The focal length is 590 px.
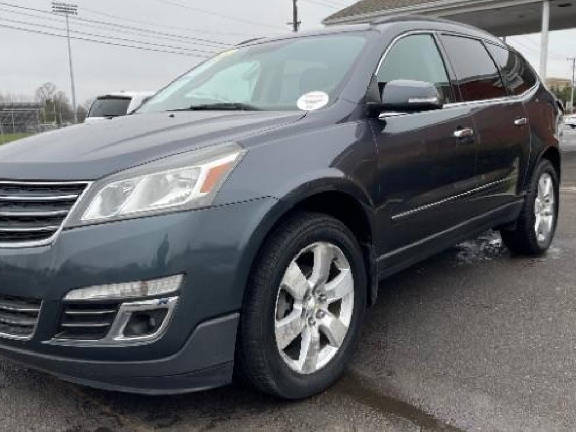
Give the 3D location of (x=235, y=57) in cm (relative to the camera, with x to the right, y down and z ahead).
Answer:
(-35, -108, 400)

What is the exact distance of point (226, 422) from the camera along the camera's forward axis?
2.50 m

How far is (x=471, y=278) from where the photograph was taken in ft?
14.8

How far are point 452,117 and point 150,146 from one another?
80.4 inches

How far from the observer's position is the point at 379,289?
4.29 meters

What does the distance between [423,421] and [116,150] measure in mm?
1689

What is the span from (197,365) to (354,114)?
1447 millimetres

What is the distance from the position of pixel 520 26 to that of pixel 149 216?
2011 cm

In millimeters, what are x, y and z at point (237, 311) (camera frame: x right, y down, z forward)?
(-197, 373, 2322)

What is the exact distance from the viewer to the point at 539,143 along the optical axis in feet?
16.0

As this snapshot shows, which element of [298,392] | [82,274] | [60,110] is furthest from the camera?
[60,110]

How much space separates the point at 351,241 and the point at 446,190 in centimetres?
104

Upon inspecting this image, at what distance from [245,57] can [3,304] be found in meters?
2.29

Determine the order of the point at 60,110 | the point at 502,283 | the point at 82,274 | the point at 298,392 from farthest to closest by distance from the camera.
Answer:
1. the point at 60,110
2. the point at 502,283
3. the point at 298,392
4. the point at 82,274

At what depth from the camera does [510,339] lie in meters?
3.32

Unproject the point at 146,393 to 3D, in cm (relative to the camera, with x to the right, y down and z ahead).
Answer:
(-54, 68, 228)

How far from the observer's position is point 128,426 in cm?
248

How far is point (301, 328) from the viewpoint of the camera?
8.66 feet

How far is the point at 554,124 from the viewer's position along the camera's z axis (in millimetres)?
5254

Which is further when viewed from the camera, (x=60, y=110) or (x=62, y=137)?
(x=60, y=110)

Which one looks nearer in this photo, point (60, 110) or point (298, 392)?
point (298, 392)

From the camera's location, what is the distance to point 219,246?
223 centimetres

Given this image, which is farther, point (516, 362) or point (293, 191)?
point (516, 362)
